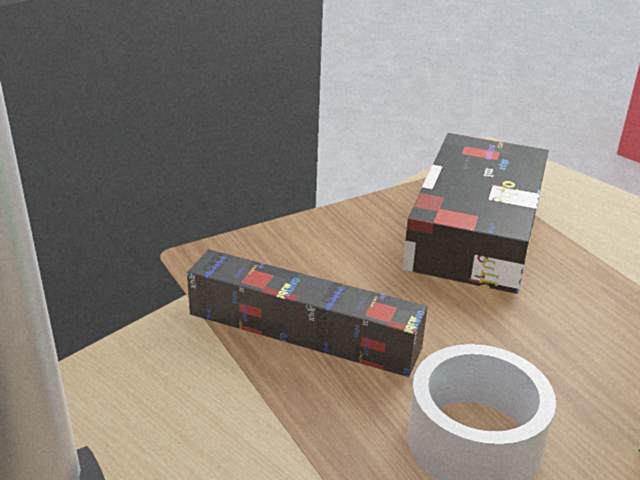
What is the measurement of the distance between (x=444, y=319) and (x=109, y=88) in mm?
475

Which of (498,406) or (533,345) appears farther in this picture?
(533,345)

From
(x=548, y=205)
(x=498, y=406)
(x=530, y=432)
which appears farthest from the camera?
(x=548, y=205)

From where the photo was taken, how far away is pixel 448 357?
0.60 metres

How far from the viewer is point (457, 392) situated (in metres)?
0.62

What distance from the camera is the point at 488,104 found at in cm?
313.1

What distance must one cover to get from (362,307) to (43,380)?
0.33 metres

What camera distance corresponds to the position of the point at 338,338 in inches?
25.88

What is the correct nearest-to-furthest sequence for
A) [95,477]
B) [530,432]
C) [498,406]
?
[95,477] → [530,432] → [498,406]

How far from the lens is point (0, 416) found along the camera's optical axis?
34.6 centimetres

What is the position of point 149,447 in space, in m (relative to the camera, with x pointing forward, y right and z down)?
(0.585, -0.119, 0.145)

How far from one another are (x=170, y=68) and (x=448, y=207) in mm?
414

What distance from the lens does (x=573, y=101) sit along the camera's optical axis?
10.431ft

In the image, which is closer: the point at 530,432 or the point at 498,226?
the point at 530,432

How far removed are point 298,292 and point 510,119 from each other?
2511mm

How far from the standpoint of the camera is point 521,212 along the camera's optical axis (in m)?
0.76

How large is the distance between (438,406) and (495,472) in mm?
85

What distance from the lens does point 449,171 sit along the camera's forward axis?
2.673 ft

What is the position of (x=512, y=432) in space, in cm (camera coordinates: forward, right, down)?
(54.1, 12.4, 12.4)

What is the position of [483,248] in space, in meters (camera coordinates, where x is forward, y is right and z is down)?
(0.733, 0.143, 0.007)

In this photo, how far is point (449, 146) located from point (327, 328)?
29.1cm

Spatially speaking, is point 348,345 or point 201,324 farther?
point 201,324

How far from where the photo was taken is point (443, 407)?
0.63m
